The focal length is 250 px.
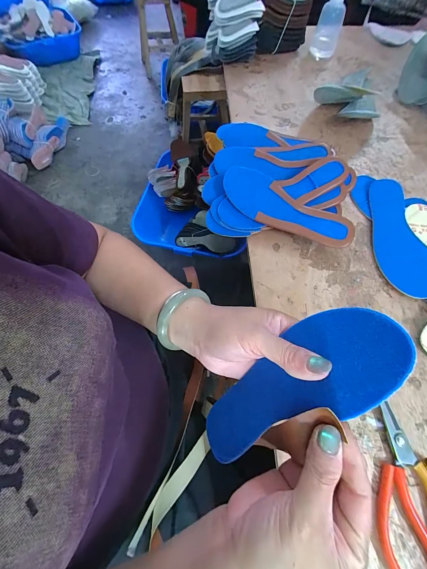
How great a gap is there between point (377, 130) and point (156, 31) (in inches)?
85.85

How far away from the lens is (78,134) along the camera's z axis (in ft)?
5.130

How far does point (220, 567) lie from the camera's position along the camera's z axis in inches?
6.77

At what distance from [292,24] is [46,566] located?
92.3cm

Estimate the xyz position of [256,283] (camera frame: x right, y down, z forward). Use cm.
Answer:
(6.6, -0.4, 36.3)

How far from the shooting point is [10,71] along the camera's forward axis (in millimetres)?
1594

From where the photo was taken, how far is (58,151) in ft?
4.672

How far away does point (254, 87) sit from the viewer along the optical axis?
1.777 feet

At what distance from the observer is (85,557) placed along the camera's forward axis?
25.6 cm

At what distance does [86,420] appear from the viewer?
18.7 cm

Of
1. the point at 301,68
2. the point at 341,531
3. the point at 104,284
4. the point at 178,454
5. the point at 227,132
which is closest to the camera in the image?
the point at 341,531

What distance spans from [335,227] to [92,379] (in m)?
0.359

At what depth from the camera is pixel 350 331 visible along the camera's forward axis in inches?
6.91

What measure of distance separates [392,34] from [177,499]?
1176 mm

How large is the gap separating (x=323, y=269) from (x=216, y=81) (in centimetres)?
106.2

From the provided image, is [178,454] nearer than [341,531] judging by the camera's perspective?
No

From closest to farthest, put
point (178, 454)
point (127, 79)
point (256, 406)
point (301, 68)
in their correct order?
1. point (256, 406)
2. point (178, 454)
3. point (301, 68)
4. point (127, 79)

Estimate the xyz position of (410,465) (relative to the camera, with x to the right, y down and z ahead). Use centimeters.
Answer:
(21.5, 19.5, 27.2)

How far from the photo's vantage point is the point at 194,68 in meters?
0.998

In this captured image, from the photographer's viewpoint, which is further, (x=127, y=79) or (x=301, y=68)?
(x=127, y=79)

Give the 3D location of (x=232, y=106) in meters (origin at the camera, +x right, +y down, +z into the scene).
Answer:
(0.045, -0.402, 0.519)

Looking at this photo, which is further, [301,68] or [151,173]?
[151,173]

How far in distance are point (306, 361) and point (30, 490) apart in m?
0.182
